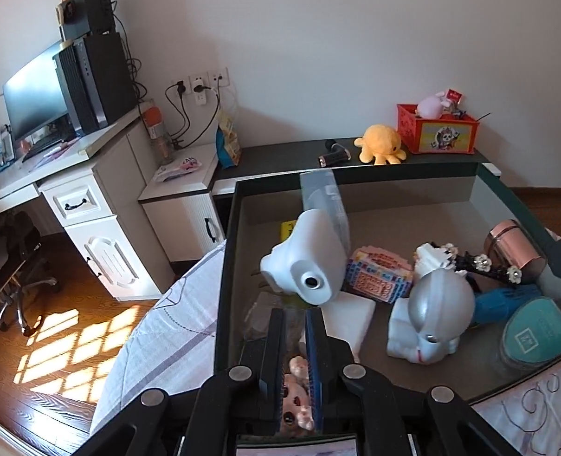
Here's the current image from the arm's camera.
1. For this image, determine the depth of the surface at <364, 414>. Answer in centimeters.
5.5 cm or so.
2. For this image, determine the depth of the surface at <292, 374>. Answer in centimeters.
14.8 cm or so.
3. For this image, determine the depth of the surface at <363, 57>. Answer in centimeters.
102.8 cm or so.
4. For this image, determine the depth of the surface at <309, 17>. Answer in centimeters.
92.8 cm or so.
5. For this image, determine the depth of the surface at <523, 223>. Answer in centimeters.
20.5 cm or so.
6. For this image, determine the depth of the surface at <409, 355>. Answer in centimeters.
16.1 cm or so.
